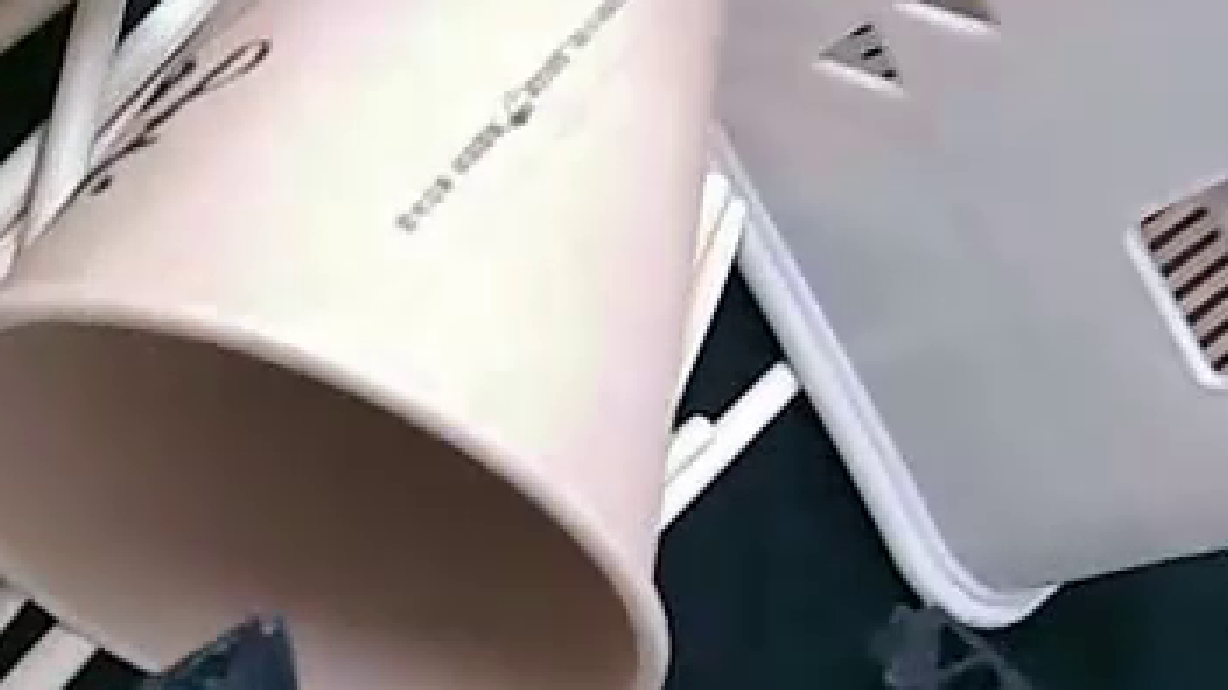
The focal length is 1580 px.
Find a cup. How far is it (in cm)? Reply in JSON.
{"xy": [327, 369], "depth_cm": 11.7}
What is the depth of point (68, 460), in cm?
16.9
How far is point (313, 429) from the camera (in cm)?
19.0
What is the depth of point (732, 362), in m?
0.237
